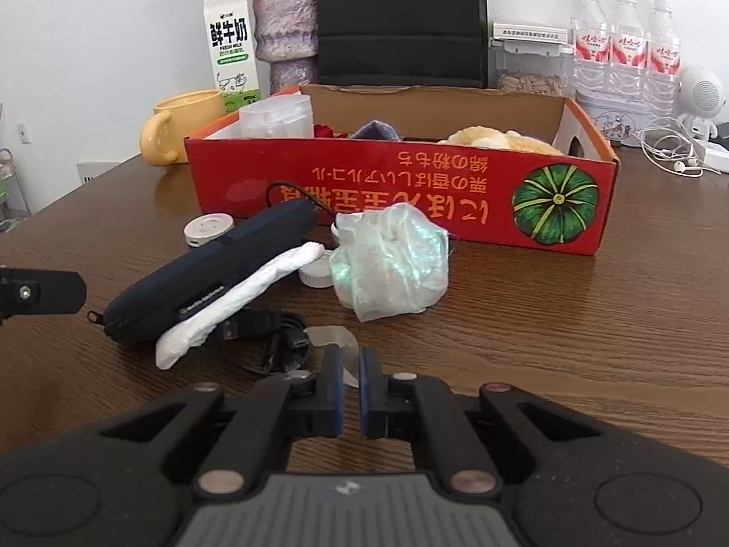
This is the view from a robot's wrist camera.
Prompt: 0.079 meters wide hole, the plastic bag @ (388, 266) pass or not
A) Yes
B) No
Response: A

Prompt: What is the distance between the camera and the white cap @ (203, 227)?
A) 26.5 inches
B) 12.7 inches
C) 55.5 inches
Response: B

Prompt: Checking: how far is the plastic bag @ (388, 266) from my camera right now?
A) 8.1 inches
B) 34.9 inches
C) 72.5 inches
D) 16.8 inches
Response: A

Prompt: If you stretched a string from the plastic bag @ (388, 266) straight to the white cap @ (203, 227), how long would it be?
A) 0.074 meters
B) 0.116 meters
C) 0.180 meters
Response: C

